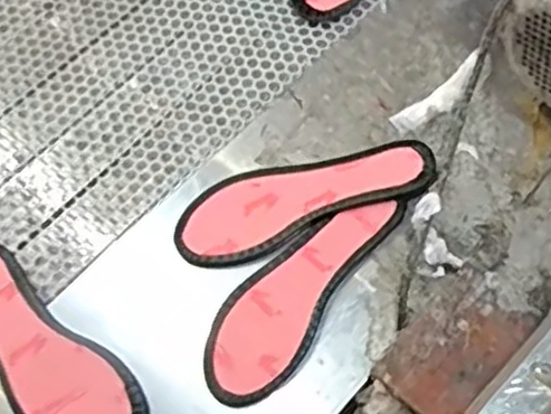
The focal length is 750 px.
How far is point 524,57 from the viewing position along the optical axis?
639 mm

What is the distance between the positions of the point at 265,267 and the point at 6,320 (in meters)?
0.220

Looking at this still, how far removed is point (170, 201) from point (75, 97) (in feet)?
0.632

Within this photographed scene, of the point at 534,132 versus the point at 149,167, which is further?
the point at 149,167

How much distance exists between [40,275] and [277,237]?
0.231 meters

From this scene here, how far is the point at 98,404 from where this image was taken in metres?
0.629

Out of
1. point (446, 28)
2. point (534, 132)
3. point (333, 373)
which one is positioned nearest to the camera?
point (333, 373)

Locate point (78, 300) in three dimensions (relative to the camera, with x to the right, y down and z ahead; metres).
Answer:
(-0.165, 0.082, 0.693)

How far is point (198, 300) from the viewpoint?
66.7 cm

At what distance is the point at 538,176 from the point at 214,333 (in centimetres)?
31.9

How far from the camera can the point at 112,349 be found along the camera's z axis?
66.1 centimetres

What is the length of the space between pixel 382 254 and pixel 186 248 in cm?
17.2

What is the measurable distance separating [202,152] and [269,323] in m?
0.219

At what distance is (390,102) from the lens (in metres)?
0.731

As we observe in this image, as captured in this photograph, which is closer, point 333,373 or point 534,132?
point 333,373

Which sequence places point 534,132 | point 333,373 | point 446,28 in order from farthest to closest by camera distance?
point 446,28
point 534,132
point 333,373

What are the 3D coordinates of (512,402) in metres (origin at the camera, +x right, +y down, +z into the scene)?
(0.106, 0.088, 0.323)

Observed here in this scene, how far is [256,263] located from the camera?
0.668 metres

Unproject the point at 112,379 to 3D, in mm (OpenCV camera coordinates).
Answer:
(-128, 141, 640)

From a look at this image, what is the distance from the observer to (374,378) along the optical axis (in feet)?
1.924

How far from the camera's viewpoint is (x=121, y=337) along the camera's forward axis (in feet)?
2.189

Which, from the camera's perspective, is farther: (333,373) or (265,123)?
(265,123)

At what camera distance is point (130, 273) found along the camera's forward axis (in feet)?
2.269
